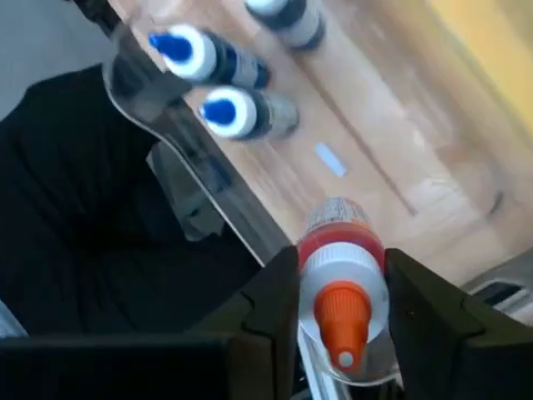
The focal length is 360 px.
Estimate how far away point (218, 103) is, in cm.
19.8
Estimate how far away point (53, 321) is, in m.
0.597
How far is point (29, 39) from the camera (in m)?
1.353
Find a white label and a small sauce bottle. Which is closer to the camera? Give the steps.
White label: pixel (244, 78), depth ≈ 25.1 cm
Small sauce bottle: pixel (204, 60), depth ≈ 20.4 cm
Depths: 20.4 < 25.1
Answer: small sauce bottle
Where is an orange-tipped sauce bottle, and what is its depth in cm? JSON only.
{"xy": [343, 310], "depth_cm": 8.2}
